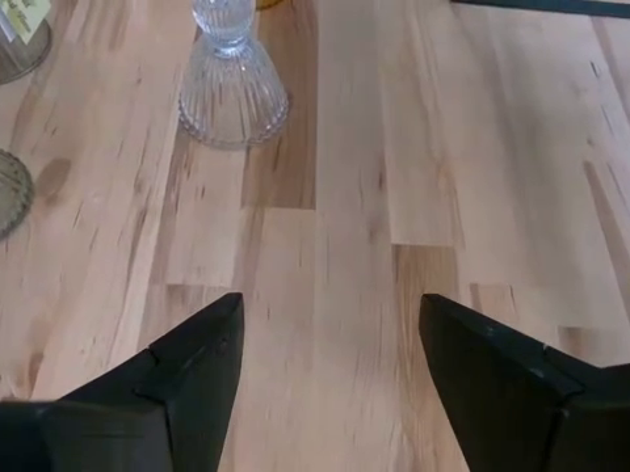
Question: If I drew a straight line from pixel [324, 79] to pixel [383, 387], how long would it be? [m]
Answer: About 0.206 m.

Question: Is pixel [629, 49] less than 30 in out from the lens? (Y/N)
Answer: Y.

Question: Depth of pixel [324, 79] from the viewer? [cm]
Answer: About 29.8 cm.

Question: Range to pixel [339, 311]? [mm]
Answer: About 230 mm.

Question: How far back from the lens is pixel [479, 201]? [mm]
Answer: About 270 mm.

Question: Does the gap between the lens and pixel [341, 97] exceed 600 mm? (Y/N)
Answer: N.

